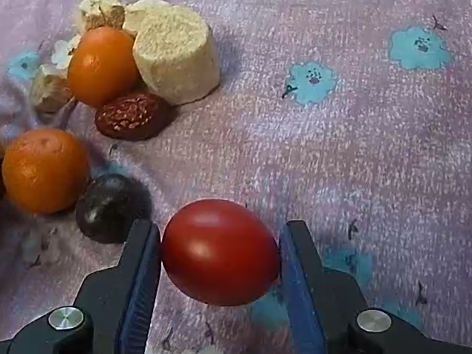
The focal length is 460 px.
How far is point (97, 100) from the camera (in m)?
0.189
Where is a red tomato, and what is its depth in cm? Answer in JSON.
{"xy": [221, 251], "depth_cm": 10.9}
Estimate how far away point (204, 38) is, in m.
0.169
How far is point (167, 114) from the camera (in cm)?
18.5
